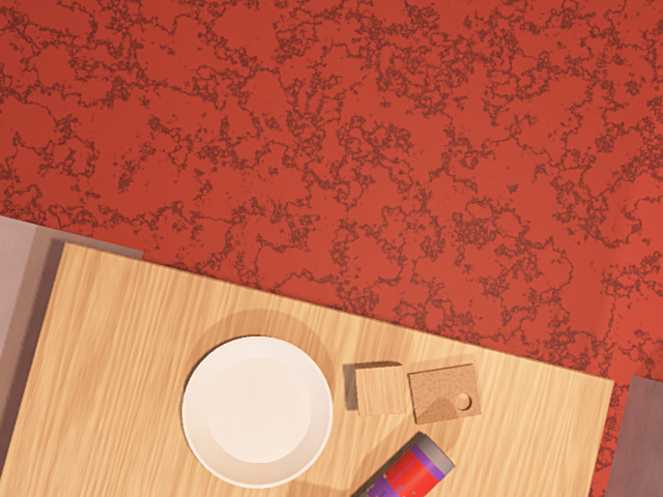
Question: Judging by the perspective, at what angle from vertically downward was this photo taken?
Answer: 3°

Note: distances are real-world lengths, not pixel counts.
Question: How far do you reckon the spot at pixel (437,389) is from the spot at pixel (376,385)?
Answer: 84 mm

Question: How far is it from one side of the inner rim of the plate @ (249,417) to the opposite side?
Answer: 161 mm

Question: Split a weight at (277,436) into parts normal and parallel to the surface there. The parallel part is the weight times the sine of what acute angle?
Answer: 0°

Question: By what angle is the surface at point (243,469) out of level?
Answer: 37°

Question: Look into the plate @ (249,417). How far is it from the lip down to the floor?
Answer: 16 mm

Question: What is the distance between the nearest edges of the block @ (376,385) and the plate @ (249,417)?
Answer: 28 mm

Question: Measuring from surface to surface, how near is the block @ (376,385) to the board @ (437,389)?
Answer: 10 mm

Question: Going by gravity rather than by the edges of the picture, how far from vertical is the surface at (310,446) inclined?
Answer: 53°

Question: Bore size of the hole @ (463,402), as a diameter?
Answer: 20 mm

